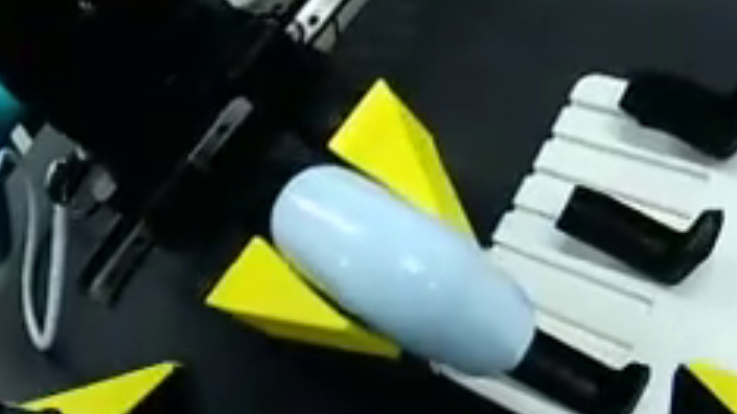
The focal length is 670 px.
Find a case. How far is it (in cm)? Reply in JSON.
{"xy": [402, 271], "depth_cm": 11.5}
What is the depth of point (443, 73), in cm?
37.1
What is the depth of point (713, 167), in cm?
26.5
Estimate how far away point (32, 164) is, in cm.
52.5
